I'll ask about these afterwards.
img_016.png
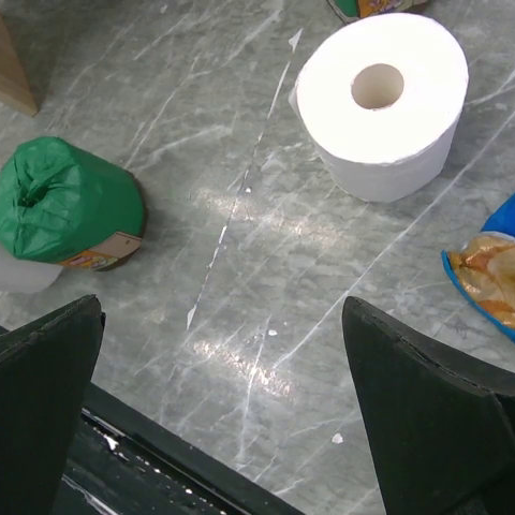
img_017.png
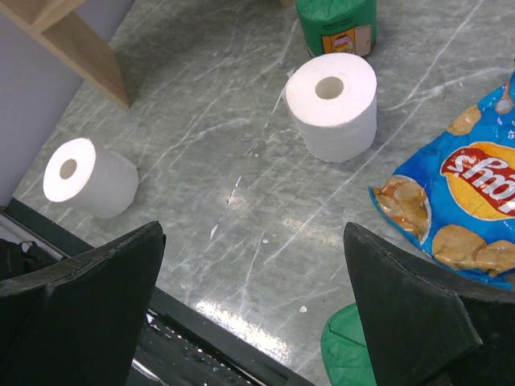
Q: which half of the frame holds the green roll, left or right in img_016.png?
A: left
